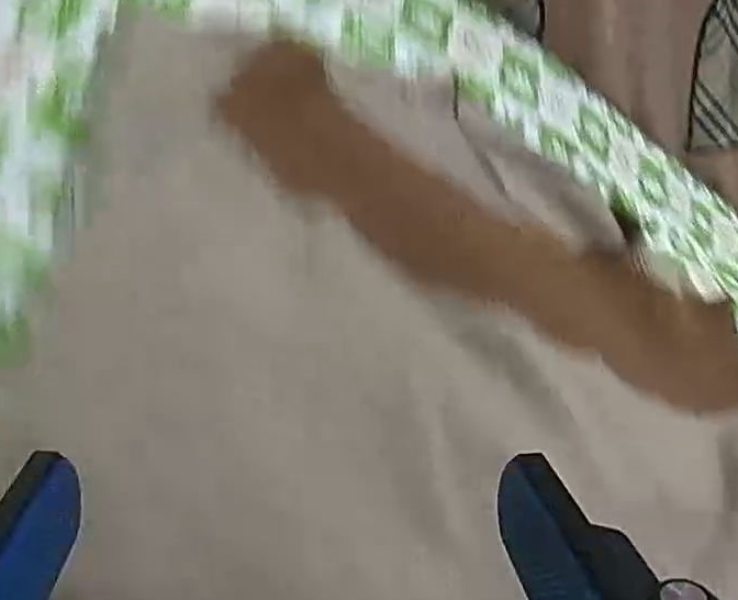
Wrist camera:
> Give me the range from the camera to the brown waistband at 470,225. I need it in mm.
335mm.
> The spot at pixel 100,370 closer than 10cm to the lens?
No.
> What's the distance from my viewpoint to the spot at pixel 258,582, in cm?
18.4cm.
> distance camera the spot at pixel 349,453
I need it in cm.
23.6cm.
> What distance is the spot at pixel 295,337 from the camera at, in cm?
24.9cm.
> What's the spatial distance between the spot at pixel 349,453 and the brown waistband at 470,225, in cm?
14.6cm.
